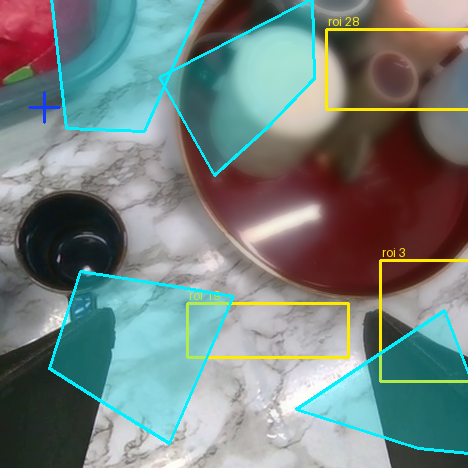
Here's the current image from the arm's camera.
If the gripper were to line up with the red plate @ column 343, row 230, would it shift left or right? right
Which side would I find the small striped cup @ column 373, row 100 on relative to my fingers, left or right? right
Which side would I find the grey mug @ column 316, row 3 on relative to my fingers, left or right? right
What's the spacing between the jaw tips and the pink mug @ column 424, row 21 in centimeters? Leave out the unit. 30.5
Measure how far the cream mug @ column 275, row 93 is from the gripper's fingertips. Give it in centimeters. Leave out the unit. 20.3
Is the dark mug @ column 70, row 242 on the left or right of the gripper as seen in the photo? left
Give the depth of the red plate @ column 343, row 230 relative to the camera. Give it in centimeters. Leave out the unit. 39.5
